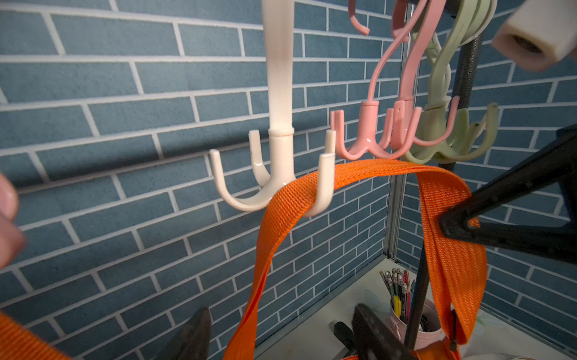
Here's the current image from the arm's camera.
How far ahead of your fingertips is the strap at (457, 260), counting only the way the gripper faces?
48 millimeters
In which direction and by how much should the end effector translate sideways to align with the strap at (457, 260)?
right 128 millimeters
